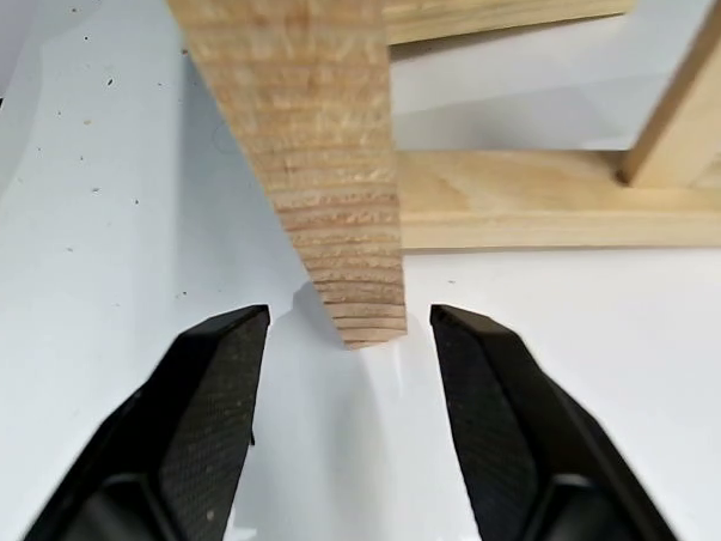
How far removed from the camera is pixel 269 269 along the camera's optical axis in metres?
0.154

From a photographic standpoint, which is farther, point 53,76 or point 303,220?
point 53,76

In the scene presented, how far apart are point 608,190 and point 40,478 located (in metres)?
0.220

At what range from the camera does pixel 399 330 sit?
129mm

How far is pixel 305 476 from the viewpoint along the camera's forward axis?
0.368 ft

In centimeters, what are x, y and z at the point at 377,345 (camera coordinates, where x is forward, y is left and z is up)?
(13.3, -0.6, -2.8)

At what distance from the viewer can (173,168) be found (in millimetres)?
193

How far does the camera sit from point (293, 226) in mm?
81

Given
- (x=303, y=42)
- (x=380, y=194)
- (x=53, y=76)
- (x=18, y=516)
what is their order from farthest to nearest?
1. (x=53, y=76)
2. (x=18, y=516)
3. (x=380, y=194)
4. (x=303, y=42)

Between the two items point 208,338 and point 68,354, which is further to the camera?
point 68,354

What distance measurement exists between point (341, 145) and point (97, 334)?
136 mm

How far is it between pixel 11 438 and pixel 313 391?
11.0cm

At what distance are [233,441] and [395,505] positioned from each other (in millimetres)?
61

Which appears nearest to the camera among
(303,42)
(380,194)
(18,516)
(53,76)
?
(303,42)

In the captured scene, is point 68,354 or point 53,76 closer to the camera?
point 68,354

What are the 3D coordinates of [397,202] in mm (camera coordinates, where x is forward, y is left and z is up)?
(79, -8, 14)

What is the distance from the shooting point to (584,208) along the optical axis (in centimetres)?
12.8

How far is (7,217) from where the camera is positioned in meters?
0.180

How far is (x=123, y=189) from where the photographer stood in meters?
0.186

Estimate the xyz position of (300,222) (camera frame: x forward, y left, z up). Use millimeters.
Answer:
(80, 13, 11)

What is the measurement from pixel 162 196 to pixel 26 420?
0.357 feet

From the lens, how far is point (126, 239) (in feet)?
0.554

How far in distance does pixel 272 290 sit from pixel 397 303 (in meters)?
0.060
